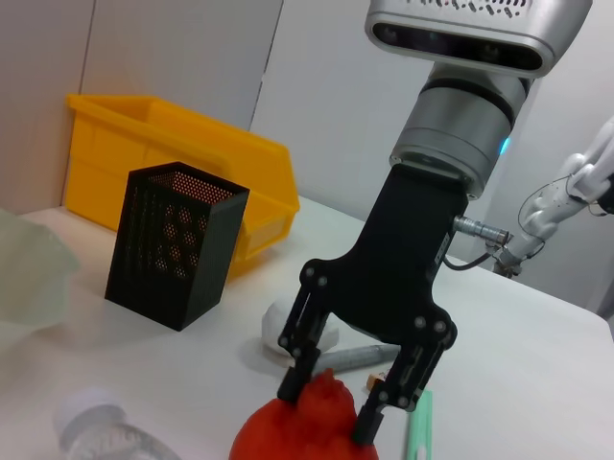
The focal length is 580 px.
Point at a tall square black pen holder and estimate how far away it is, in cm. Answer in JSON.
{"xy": [176, 244], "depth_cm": 44.9}
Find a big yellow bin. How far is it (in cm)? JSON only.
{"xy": [106, 153], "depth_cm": 58.4}
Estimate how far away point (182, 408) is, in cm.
38.4
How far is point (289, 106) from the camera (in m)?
0.953
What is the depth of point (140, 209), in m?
0.450
